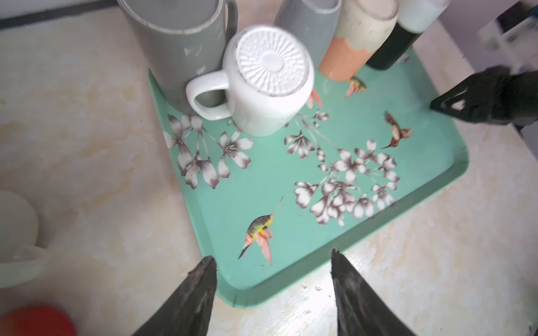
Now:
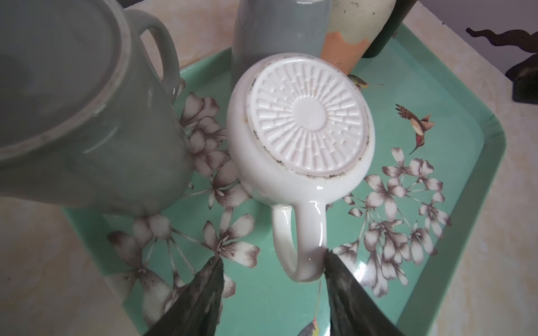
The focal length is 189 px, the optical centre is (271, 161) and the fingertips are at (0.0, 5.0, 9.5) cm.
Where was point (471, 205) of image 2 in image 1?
[414, 199]
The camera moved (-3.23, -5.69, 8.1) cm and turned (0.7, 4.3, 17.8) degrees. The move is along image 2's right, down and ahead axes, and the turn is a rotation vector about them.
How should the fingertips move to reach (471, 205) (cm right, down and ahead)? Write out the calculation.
In image 1: (414, 199)
Lens distortion: small
Corrected for the turn = (414, 199) rotated by (-0.7, -4.3, -17.8) degrees = (398, 158)
Disparity in x = 398 - 471 = -73 px
Pixels from centre = 398 - 271 = 127 px
Depth = (focal length × move right - pixels from centre × move ahead) / disparity = (189 × (-3.23) - 127 × 8.1) / (-73) = (-610.47 - 1028.7) / (-73) = -1639.17 / (-73) = 22.5 cm
Right of the camera ≈ 23.8 cm
Down from the camera ≈ 5.0 cm
Offset = (right, down, depth) - fingertips = (23.8, 5.0, 22.5) - (0.0, 5.0, 9.5) = (23.8, 0.0, 13.0) cm
Between the fingers? no
